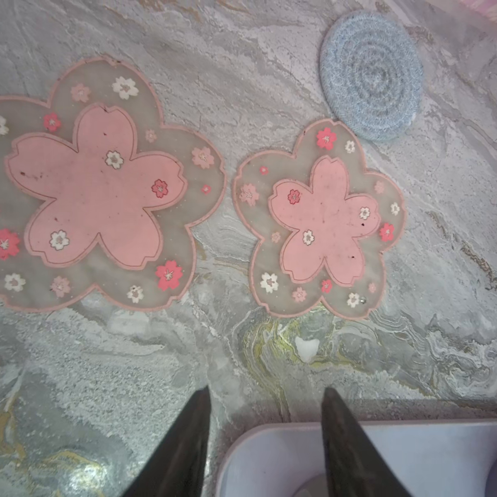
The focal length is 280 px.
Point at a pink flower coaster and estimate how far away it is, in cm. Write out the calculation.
Pixel: (323, 211)
Opposite edges: (305, 130), (341, 316)
Size in pixels = sqrt((341 - 305)^2 + (316 - 130)^2) = 189 px
Actual size: about 14.4 cm
Depth = focal length * actual size / size in pixels = 280 * 14.4 / 189 = 21.3 cm
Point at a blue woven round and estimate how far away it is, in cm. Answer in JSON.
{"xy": [370, 63], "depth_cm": 23.9}
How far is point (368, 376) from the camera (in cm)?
23.5
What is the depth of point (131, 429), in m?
0.179
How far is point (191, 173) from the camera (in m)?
0.196
